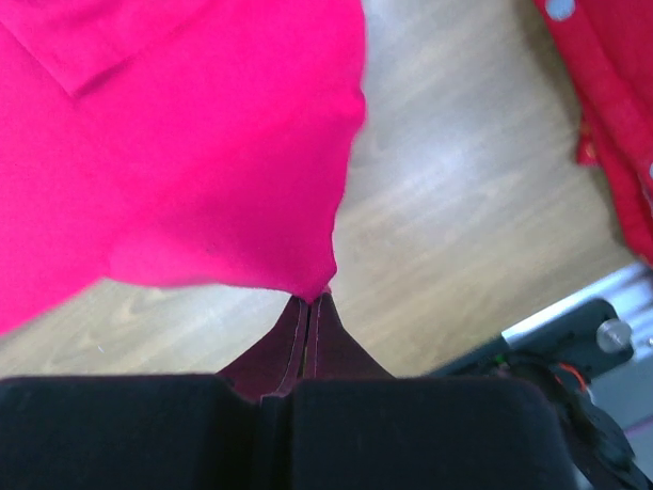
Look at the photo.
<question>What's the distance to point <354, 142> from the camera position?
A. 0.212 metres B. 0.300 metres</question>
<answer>B</answer>
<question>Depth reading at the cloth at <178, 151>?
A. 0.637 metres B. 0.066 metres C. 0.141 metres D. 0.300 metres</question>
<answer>D</answer>
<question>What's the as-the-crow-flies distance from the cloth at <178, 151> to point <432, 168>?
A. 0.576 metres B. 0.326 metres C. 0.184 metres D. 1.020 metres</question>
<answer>C</answer>
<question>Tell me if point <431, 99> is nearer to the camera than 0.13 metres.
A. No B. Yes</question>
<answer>A</answer>
